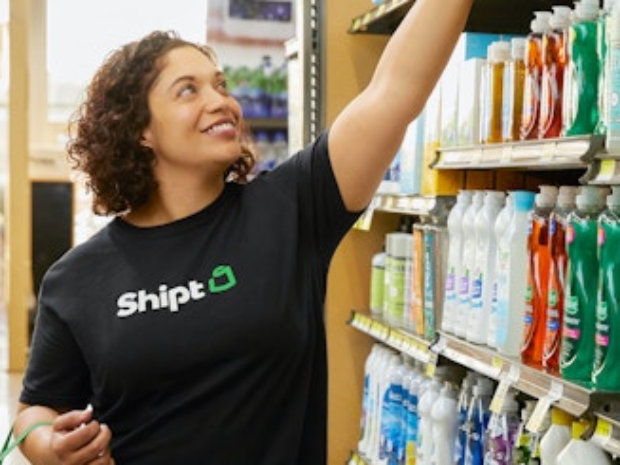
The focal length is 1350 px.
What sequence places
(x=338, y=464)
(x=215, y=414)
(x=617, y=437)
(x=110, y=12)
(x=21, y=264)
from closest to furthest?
(x=617, y=437)
(x=215, y=414)
(x=338, y=464)
(x=21, y=264)
(x=110, y=12)

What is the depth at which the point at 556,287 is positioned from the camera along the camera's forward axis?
8.45 feet

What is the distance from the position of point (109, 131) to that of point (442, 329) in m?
1.06

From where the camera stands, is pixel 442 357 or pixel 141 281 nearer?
pixel 141 281

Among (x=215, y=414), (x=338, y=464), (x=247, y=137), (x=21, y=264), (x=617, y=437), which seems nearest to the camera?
(x=617, y=437)

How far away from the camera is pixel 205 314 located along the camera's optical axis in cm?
262

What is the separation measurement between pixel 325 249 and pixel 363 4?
2003mm

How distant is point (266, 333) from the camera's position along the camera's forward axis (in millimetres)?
2626

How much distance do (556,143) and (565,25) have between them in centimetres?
35

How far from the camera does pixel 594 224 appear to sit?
7.88ft

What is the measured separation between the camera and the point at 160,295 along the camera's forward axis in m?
2.65

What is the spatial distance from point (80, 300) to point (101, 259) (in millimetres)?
98

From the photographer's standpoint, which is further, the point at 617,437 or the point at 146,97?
the point at 146,97

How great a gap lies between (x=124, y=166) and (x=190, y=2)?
47.7 ft

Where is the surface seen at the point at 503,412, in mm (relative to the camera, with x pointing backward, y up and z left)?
(-3008, -404, -434)

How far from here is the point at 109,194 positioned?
2828mm

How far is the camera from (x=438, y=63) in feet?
8.70

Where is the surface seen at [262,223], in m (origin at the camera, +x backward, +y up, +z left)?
(-2.73, 0.02, 0.10)

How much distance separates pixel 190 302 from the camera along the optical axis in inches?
104

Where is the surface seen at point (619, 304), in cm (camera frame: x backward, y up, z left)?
(-227, -12, -52)

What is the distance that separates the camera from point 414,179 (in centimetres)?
384

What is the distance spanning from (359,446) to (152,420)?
1975 mm

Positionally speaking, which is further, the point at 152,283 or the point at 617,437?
the point at 152,283
